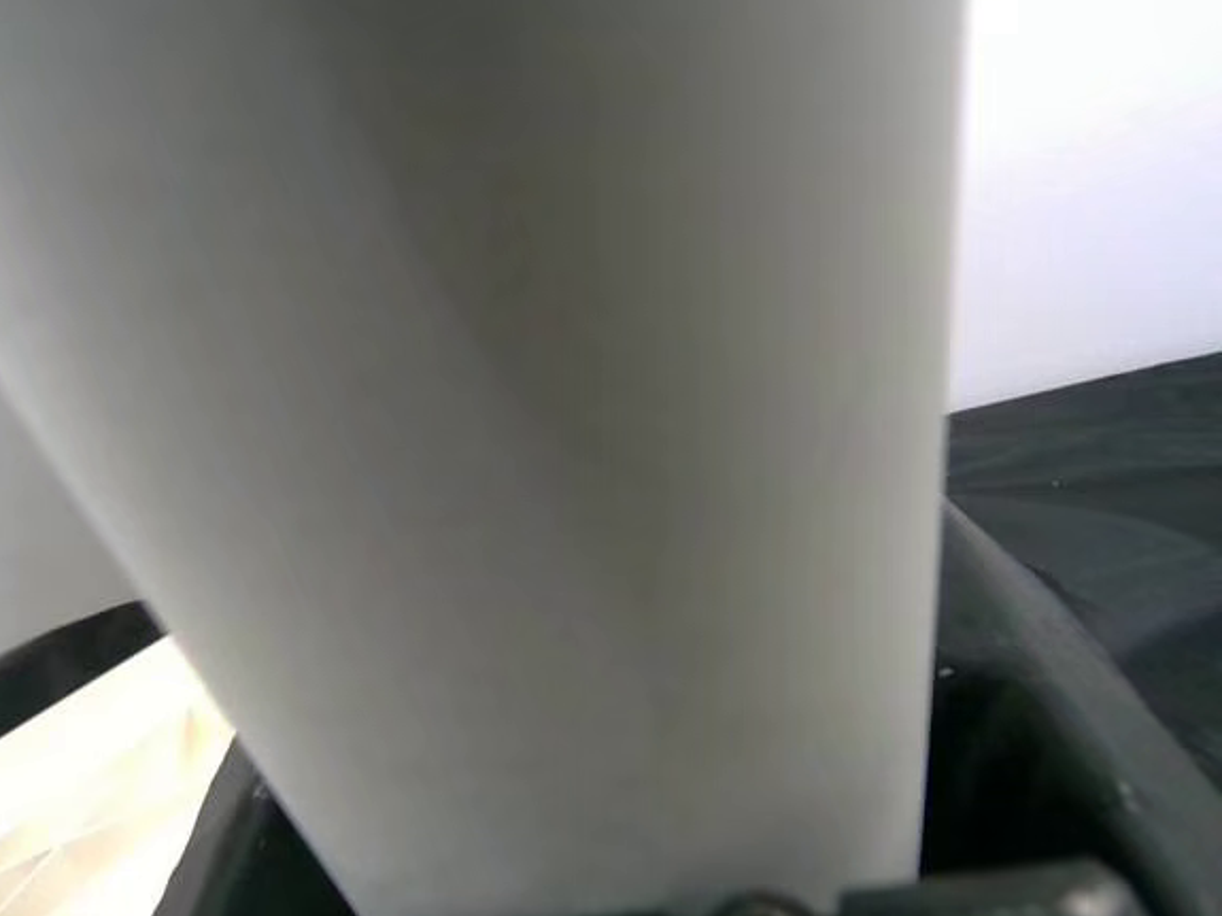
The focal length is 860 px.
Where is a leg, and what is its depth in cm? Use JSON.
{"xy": [498, 398], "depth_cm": 4.8}
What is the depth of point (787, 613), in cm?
5.6
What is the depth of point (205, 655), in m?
0.06
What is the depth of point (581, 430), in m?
0.05
